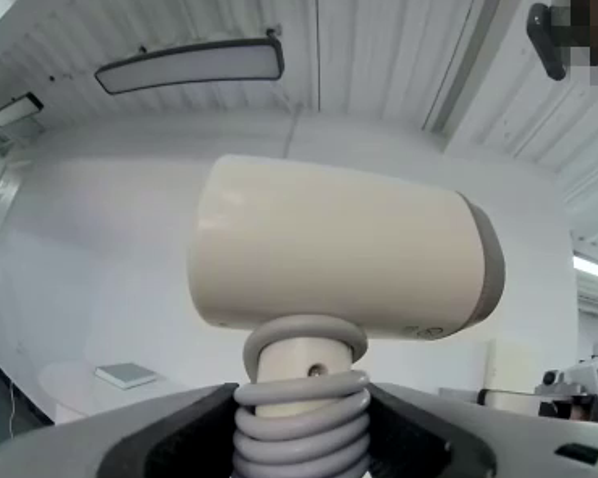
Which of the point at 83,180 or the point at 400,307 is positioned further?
the point at 83,180

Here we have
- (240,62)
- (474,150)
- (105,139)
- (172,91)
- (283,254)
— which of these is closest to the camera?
(283,254)

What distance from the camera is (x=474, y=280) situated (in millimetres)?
88

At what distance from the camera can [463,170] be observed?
141.6 centimetres

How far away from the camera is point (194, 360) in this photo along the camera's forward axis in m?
1.081

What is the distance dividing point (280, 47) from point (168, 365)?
1.654 meters

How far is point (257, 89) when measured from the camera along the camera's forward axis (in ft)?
5.279

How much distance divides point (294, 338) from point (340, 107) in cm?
182.8

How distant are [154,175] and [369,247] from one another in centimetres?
191.9

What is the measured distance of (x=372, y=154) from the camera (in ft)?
4.908

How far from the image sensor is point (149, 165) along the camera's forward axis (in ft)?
5.435

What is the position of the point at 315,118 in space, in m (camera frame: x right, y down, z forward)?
(0.120, -0.856, 1.655)

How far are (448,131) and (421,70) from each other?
1.524ft

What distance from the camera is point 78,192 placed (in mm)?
1678

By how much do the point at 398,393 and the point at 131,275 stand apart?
163.1 centimetres

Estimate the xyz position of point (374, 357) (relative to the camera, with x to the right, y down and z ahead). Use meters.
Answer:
(0.352, 0.547, 1.022)

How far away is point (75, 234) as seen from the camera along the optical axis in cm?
150.1

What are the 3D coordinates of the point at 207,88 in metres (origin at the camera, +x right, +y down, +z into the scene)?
(-0.675, -1.149, 1.643)

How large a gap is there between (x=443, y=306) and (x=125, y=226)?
1.853 meters

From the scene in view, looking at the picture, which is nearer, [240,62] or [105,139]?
[240,62]

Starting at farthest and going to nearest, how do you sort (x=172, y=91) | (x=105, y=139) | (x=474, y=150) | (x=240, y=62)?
(x=105, y=139) > (x=172, y=91) > (x=474, y=150) > (x=240, y=62)

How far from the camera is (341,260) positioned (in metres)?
0.090

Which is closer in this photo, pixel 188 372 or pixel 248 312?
pixel 248 312
